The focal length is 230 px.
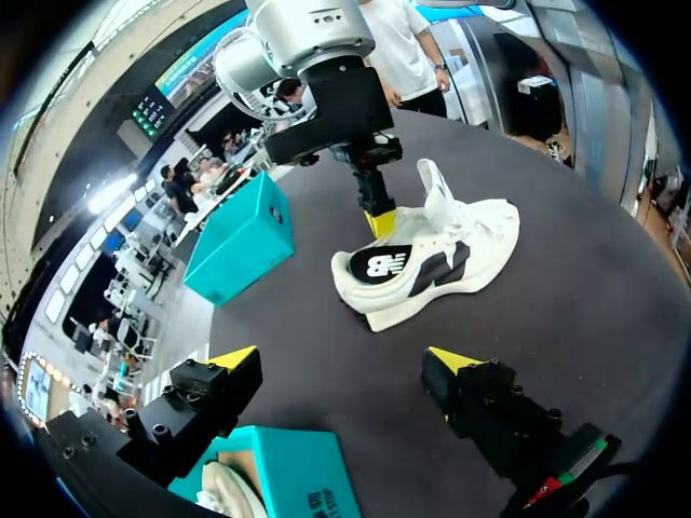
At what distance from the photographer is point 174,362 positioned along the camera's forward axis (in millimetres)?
2141

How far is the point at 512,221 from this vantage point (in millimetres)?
247

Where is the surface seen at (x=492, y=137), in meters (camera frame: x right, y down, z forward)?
(0.399, -0.339, 0.443)

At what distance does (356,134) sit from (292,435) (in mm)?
300

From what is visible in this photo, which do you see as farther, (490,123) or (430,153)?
(490,123)

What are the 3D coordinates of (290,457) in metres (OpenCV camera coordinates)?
(-0.053, 0.194, 0.164)

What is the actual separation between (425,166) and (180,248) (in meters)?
2.21

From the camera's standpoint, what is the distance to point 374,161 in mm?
177

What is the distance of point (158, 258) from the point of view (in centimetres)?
430.7

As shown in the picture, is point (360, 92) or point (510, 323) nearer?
point (360, 92)

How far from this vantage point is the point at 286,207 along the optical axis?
2.351 ft

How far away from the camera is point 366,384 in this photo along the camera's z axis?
0.28 meters

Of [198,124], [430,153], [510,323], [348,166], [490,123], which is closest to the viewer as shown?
[510,323]

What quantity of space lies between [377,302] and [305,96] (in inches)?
9.39

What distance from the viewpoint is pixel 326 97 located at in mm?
145

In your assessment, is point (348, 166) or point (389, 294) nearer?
point (389, 294)

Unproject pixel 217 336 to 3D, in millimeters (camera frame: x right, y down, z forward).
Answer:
(-334, 191, 521)

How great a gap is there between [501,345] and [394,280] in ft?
0.53

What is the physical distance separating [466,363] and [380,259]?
22.2 centimetres

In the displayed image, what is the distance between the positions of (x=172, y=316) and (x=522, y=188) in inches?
168.13

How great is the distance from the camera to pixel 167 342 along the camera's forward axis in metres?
2.56

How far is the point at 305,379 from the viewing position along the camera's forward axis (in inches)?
13.02

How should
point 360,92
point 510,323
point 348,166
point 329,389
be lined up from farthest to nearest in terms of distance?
point 348,166 > point 329,389 > point 510,323 > point 360,92
